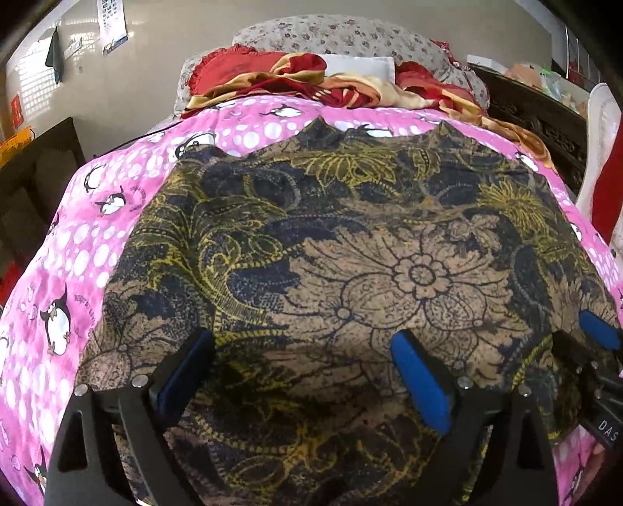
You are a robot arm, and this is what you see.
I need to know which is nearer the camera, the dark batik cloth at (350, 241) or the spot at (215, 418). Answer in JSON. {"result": "spot at (215, 418)"}
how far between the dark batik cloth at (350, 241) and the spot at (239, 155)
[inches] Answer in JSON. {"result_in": 5.8}
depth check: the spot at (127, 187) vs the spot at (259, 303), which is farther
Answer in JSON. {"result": "spot at (127, 187)"}
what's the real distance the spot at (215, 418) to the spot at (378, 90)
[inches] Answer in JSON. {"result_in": 15.5}
